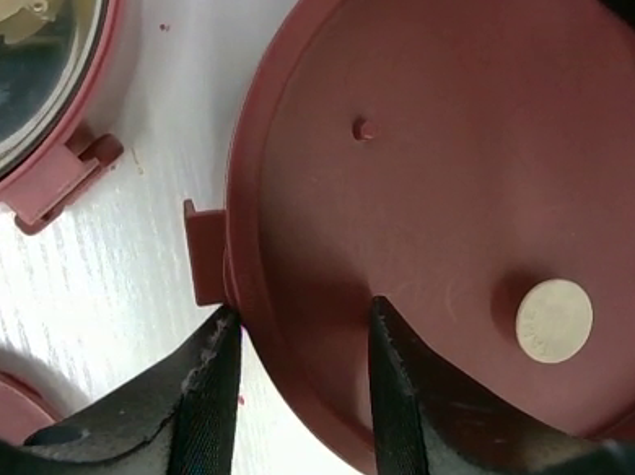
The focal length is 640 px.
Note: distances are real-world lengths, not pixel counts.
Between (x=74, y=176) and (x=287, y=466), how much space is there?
14.2 centimetres

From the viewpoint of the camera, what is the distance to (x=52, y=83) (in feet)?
0.677

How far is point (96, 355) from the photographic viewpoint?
0.223 metres

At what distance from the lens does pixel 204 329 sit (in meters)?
0.118

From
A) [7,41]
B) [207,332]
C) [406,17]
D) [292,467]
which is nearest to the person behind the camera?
[207,332]

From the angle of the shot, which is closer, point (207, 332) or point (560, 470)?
point (560, 470)

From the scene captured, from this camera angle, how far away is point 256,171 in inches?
5.41

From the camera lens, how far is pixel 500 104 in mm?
154

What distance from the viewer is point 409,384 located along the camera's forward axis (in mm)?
93

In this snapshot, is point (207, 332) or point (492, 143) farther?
point (492, 143)

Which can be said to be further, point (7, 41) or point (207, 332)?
point (7, 41)

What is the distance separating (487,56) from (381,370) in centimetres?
8.3

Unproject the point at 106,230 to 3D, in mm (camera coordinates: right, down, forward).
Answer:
(-73, -3, 219)

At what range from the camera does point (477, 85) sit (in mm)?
152

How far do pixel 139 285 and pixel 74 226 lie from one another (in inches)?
1.18

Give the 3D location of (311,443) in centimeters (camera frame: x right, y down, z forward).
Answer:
(-0.2, 7.9, 24.5)

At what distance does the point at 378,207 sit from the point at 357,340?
0.032m

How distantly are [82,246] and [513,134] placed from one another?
5.74 inches

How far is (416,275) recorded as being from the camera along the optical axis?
155 mm

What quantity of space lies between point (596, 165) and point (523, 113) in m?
0.023

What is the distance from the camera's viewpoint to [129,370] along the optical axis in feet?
0.743

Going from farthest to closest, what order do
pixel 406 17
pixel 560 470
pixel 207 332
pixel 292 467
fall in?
pixel 292 467 > pixel 406 17 > pixel 207 332 > pixel 560 470

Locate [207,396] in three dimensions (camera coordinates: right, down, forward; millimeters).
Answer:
(-16, 23, 94)
